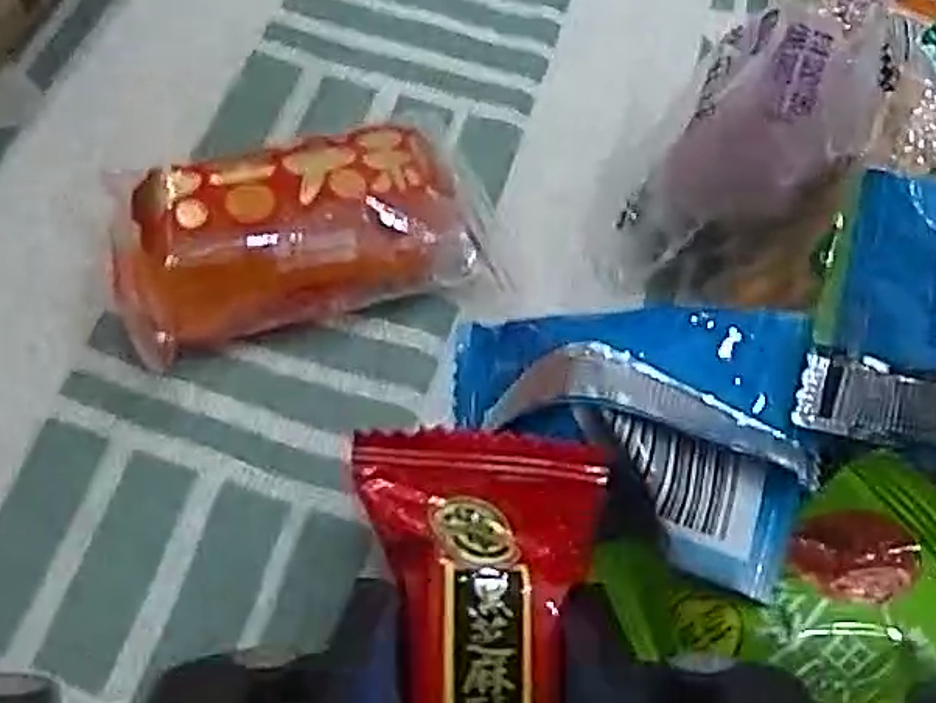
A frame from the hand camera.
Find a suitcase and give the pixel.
I don't see the suitcase anywhere in the frame.
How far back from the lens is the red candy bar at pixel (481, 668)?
12.9 centimeters
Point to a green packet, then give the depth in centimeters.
(869, 598), 15.1 centimeters
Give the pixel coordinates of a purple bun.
(792, 108)
